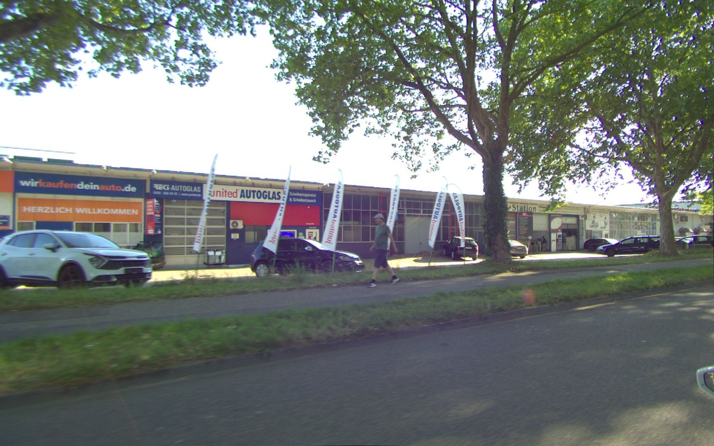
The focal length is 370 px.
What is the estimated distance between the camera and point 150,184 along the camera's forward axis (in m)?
20.6

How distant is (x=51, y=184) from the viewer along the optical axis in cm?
1840

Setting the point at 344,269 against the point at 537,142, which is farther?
the point at 537,142

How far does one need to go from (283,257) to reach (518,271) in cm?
725

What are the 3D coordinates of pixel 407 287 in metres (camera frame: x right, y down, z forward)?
(1.08, 1.35, 8.33)

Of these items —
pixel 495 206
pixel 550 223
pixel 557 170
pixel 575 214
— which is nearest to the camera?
pixel 495 206

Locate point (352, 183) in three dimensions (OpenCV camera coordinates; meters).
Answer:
(-0.52, -2.97, 27.02)

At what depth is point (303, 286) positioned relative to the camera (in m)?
8.30

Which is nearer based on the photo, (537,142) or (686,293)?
(686,293)

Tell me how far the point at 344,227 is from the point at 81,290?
21.5 meters

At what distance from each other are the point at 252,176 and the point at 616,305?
20.7m

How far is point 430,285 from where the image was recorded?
8.52 meters

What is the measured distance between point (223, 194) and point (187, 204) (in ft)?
18.6

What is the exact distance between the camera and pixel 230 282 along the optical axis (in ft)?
27.1

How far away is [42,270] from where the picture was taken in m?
9.13

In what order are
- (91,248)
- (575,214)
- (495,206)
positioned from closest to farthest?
(91,248) → (495,206) → (575,214)

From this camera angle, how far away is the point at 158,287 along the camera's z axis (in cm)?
749

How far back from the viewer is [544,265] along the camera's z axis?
43.0 ft

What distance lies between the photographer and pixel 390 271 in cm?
990

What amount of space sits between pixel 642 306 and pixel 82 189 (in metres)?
23.7

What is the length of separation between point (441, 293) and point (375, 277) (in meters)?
2.55

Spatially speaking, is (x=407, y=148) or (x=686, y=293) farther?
(x=407, y=148)

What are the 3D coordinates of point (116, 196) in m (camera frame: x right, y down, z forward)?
(-13.29, -1.54, 19.98)
